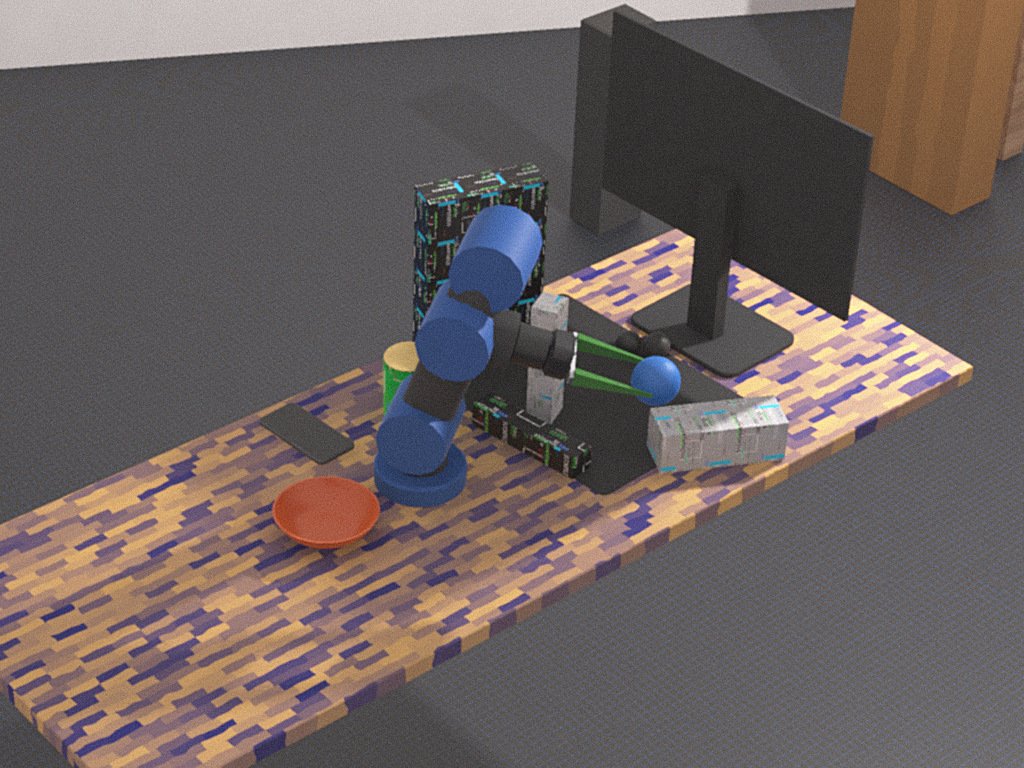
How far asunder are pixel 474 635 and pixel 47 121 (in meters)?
3.133

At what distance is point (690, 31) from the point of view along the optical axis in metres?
6.438

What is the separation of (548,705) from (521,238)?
1364mm

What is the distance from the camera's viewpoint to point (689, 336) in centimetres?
371.4

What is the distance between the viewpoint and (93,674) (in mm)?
3055

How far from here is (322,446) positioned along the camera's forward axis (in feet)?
11.328

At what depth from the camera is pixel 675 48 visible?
11.661ft

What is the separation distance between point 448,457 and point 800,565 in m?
1.396

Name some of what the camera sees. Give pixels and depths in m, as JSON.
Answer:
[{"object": "phone", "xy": [307, 433], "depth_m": 3.477}, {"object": "bowl", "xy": [326, 511], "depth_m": 3.337}]

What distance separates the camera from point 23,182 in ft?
18.617

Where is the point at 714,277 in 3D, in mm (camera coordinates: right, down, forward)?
(309, -163, 3646)

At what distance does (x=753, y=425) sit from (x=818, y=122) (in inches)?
17.38

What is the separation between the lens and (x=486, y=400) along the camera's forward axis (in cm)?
350.4

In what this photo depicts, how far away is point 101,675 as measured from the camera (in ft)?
10.019

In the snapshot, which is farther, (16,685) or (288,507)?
(288,507)

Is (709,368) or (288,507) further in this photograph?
(709,368)

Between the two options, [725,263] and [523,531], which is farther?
[725,263]

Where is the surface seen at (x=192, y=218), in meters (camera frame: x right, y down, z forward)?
(-0.745, -0.386, 5.569)
